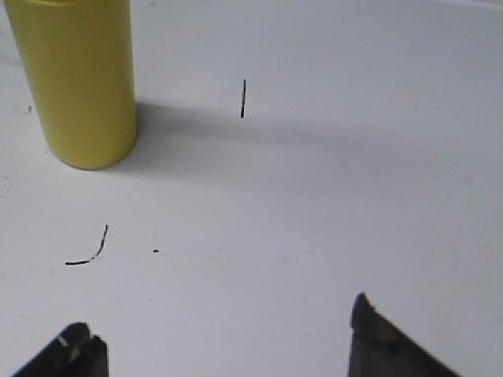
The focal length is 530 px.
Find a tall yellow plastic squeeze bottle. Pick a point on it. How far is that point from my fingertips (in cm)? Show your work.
Where the fingertips would meet: pixel (228, 358), depth ≈ 11.7 cm
Tall yellow plastic squeeze bottle: pixel (68, 11), depth ≈ 25.0 cm
Forward = object depth - fingertip depth = 25.0 - 11.7 = 13.3 cm
Right of the fingertips ≈ -7.1 cm
Down from the fingertips ≈ -12.6 cm
Straight-line distance = √(forward² + right² + down²) = √(13.3² + (-7.1)² + (-12.6)²) = 19.6 cm
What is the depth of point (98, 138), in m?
0.339
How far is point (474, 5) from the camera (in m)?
0.490
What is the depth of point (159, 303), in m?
0.326
